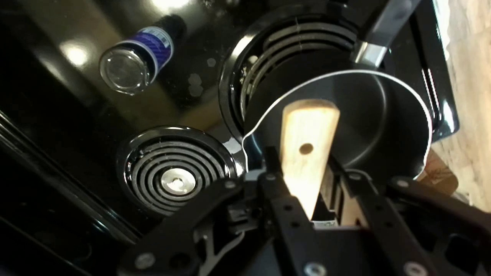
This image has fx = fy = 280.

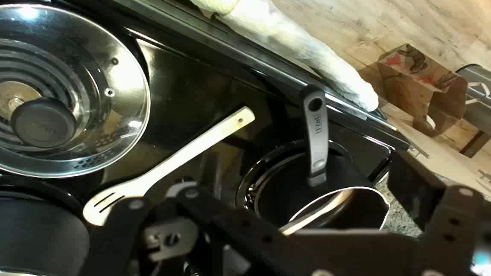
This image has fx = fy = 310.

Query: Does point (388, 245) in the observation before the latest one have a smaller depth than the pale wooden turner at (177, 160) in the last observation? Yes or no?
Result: Yes
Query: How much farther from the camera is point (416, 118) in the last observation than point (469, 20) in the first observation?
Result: 0.437 m
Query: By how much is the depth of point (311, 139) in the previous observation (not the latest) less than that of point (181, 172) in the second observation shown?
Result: 0.348 m
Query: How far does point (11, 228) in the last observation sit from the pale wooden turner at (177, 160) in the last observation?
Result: Around 0.213 m
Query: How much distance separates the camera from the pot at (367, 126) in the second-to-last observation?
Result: Around 0.381 m
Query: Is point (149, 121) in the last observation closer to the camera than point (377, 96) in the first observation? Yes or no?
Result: No
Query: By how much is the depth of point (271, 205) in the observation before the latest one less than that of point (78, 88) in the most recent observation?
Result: 0.265 m
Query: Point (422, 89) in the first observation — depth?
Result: Around 0.384 m
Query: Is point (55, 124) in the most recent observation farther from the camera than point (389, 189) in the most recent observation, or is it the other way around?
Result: Point (55, 124) in the most recent observation
